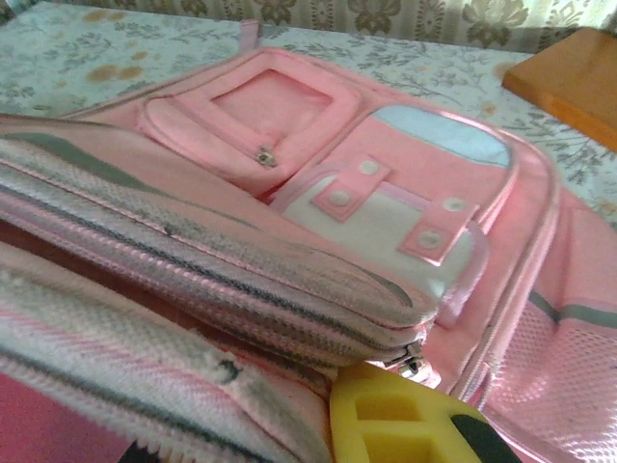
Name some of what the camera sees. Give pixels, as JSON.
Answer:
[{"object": "zip slider", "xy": [415, 365]}]

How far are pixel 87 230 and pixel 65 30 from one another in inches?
26.47

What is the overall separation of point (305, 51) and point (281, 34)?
0.192 ft

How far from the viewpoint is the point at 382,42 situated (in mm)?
458

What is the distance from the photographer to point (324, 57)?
45.4 centimetres

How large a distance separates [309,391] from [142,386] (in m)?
0.031

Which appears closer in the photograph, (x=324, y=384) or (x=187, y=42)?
(x=324, y=384)

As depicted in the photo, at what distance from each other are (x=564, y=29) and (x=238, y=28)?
0.398 meters

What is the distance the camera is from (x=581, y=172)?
31.5 cm

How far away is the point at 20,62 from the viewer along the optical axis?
20.75 inches

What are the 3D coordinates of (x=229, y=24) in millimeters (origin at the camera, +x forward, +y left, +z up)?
(526, 115, 291)

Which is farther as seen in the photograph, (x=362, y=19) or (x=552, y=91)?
(x=362, y=19)

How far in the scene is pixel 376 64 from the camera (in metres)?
0.434

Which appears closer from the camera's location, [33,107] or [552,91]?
[552,91]

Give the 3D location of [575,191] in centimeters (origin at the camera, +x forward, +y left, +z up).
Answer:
(30.4, -21.5, 3.2)

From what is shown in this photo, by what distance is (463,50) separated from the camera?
43.1 centimetres

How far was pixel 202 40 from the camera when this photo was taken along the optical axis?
507mm

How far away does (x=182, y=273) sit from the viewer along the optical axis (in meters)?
0.073
